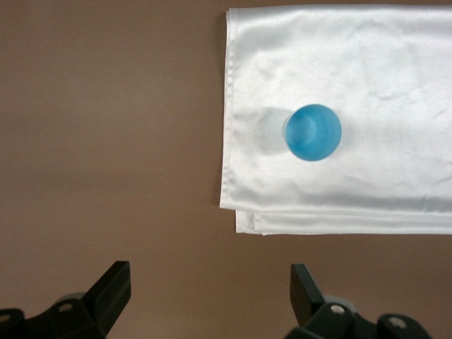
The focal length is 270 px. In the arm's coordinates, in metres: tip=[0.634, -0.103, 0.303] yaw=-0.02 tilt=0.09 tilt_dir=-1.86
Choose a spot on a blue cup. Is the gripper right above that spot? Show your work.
Blue cup: at (313, 128)
Spot straight below the gripper: (226, 179)
Offset right in the image ≈ 0.138 m
Offset up in the image ≈ 0.081 m
Image right, in the arm's axes = (cos(yaw), sin(yaw)) = (cos(-0.02), sin(-0.02)) = (1.000, -0.020)
Image up, in the arm's axes = (-sin(yaw), cos(yaw)) = (0.020, 1.000)
Move = offset right · image right + offset up · image up = 0.138 · (1.000, -0.020) + 0.081 · (0.020, 1.000) = (0.140, 0.078) m
Goal = tip + move = (0.634, -0.103) + (0.140, 0.078) = (0.774, -0.025) m
Distance to move = √(0.140² + 0.078²) = 0.160 m
Lined up (within 0.02 m)? 0.160 ≥ 0.02, so no
